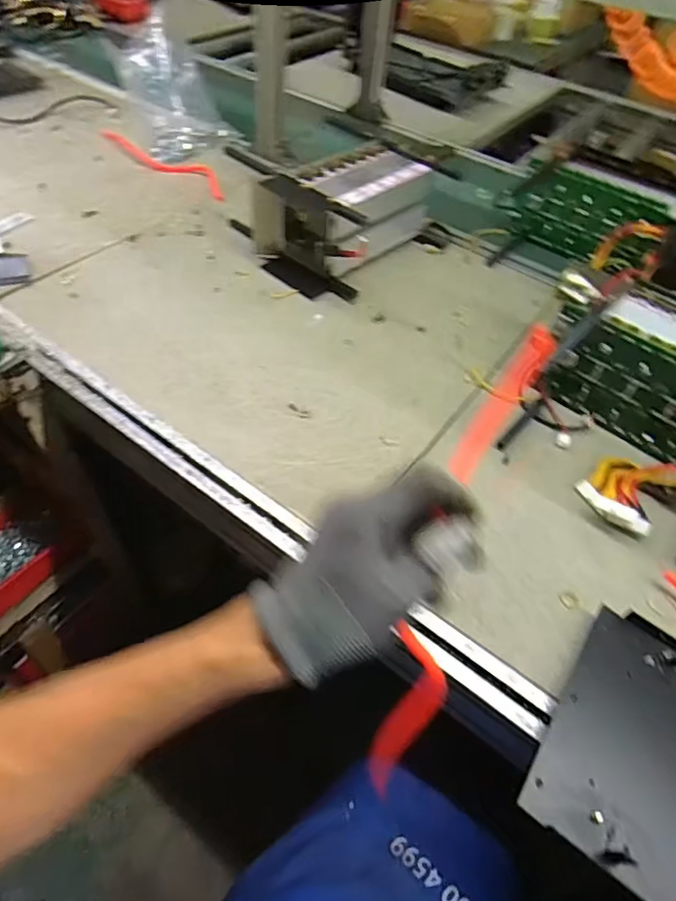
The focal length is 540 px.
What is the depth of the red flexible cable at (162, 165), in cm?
102.4
